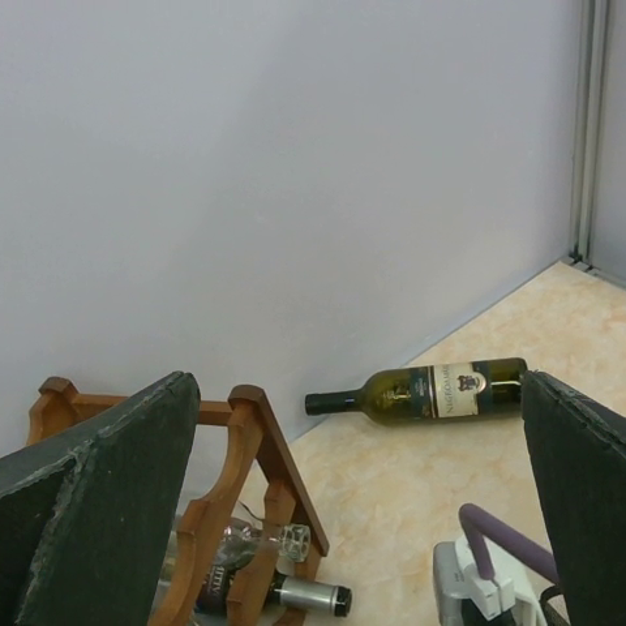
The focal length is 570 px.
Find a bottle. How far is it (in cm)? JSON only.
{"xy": [457, 390], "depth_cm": 70.8}
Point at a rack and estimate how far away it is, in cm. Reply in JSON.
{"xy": [65, 407], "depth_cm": 53.8}
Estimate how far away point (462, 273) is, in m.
0.863
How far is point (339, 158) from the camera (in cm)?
64.8
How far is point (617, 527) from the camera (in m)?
0.094
